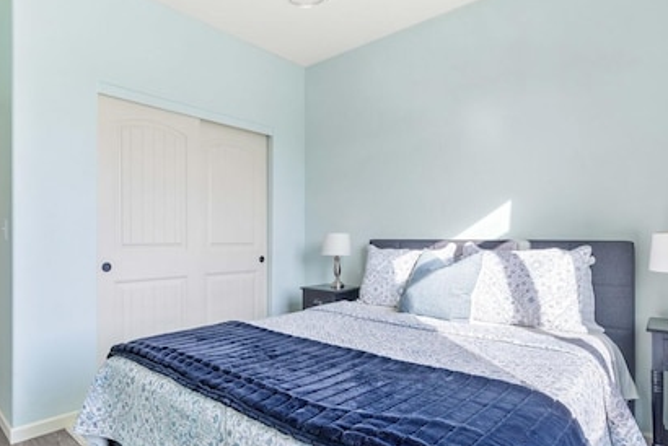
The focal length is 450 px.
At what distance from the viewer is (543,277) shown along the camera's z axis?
2427mm

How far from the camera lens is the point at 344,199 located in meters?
3.98

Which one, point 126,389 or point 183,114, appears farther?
point 183,114

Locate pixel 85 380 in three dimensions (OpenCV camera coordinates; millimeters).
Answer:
(-1555, 982, 2625)

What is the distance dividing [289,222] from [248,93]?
120 cm

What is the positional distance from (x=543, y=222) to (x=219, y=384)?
2.32 meters

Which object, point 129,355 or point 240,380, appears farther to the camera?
point 129,355

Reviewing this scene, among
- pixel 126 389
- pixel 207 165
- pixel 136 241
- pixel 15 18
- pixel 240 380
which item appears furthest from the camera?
pixel 207 165

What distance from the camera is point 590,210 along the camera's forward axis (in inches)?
109

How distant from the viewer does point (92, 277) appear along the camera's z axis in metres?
2.67

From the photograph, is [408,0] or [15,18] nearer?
[15,18]

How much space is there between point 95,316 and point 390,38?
302 cm

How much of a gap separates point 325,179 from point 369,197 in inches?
21.5

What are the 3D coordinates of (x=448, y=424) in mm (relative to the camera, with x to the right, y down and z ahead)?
(273, 490, 1103)

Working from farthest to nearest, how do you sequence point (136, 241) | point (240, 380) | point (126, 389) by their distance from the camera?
point (136, 241)
point (126, 389)
point (240, 380)

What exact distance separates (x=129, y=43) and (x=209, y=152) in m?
0.98

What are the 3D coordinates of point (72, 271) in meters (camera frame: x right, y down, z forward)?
(-1.60, 0.29, 2.58)

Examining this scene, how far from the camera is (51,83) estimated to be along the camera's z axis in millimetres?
2515

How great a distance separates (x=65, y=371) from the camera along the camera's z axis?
2.54 metres

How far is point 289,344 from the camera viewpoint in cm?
187

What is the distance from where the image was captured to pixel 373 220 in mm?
3759

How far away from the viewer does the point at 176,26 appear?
10.6 feet

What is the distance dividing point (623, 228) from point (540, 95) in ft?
3.08
